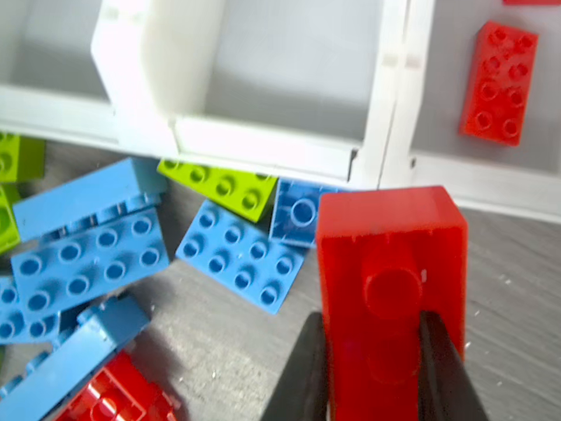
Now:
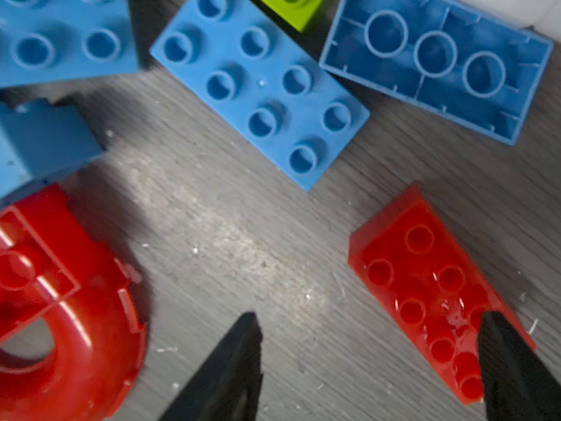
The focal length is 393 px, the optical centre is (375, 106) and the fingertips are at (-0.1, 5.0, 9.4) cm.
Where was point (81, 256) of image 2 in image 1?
[143, 394]
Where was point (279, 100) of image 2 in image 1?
[250, 264]
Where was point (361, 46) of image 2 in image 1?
[291, 222]
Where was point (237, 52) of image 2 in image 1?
[223, 243]
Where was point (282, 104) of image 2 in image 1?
[252, 266]
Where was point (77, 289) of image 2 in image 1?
[143, 416]
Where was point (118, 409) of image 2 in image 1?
out of view
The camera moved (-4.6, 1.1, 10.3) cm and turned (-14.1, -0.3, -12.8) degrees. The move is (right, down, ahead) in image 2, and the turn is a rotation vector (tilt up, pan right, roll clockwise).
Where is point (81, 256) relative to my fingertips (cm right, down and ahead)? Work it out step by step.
Match in image 1: (143, 394)
Lens distortion: small, but non-square pixels can throw off triangulation
Depth ≈ 12.9 cm
Right of the camera ≈ -9.6 cm
Down from the camera ≈ 4.6 cm
From the fingertips = (right, down, depth) - fingertips = (-9.6, 4.6, 12.9) - (-0.1, 5.0, 9.4) = (-9.5, -0.4, 3.5) cm
Between the fingers? no
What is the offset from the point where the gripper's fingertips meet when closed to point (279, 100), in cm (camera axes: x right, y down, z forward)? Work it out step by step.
Match in image 1: (250, 264)
Lens distortion: small, but non-square pixels can throw off triangulation
Depth ≈ 12.0 cm
Right of the camera = (x - centre x) * depth / focal length = (279 - 375) * 12.0 / 393 = -2.9 cm
Down from the camera = (y - centre y) * depth / focal length = (100 - 106) * 12.0 / 393 = -0.2 cm
From the fingertips = (right, down, depth) - fingertips = (-2.9, -0.2, 12.0) - (-0.1, 5.0, 9.4) = (-2.8, -5.2, 2.6) cm
Between the fingers? no
